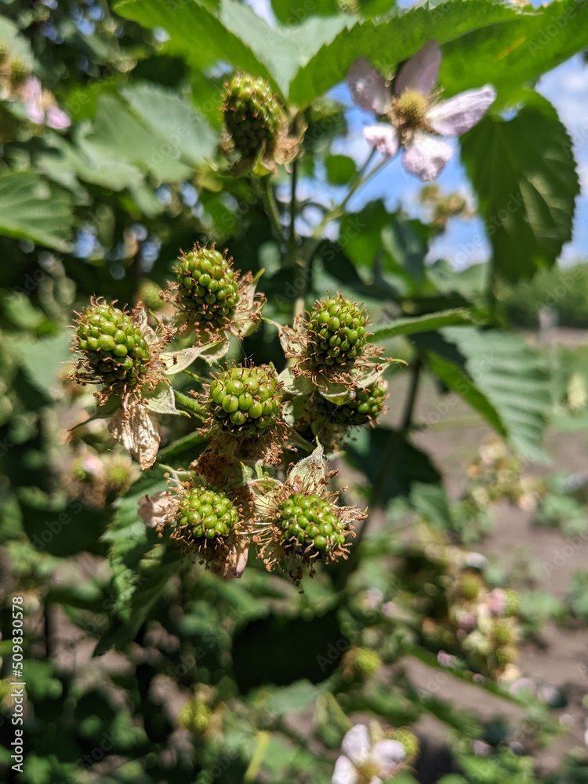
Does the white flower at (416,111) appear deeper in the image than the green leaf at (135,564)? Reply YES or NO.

YES

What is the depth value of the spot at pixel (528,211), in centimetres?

22.3 cm

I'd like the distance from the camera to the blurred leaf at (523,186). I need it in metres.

0.222 m

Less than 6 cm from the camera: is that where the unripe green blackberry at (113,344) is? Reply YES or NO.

NO

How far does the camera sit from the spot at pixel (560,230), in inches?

8.9 in

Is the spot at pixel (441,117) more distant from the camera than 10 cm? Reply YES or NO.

YES

